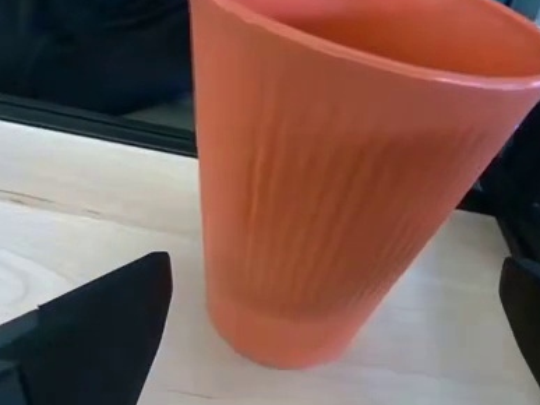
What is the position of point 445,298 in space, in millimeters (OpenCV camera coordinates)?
(79, 43, 198)

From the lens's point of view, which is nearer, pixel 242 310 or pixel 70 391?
pixel 70 391

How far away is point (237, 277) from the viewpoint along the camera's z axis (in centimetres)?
13.3

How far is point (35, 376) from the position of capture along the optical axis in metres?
0.063

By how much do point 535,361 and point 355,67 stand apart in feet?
0.234

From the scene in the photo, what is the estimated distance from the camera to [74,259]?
19.2cm

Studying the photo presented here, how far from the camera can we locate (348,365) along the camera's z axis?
16.6 centimetres

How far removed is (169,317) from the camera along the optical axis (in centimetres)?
17.4

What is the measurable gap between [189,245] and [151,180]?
0.051m

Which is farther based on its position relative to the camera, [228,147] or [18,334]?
[228,147]

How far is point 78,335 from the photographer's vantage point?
72 mm

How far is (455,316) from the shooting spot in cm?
19.0

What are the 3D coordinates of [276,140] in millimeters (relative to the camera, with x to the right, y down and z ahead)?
(2, -13, 94)

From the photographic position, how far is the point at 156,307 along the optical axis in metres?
0.099

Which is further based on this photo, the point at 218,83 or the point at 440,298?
the point at 440,298

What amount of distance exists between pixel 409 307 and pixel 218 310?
0.085m

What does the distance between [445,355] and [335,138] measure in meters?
0.126
